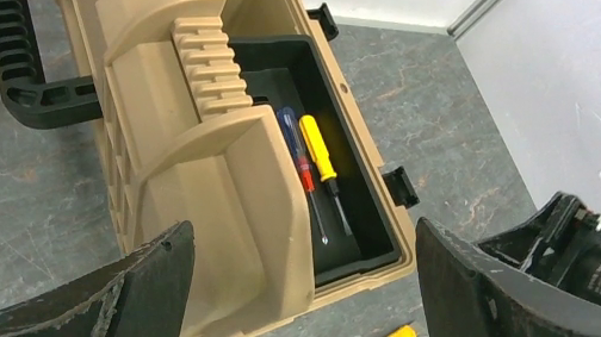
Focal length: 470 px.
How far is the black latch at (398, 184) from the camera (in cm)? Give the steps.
Real size ≈ 5.0 cm
Opposite edges: (393, 171), (410, 208)
Apparent size = √((410 - 393)² + (208 - 171)²) = 41 px
Depth = focal length · real size / apparent size = 470 · 5.0 / 41 = 57.3 cm
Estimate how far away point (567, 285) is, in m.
0.403
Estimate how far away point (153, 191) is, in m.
0.176
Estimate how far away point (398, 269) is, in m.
0.475
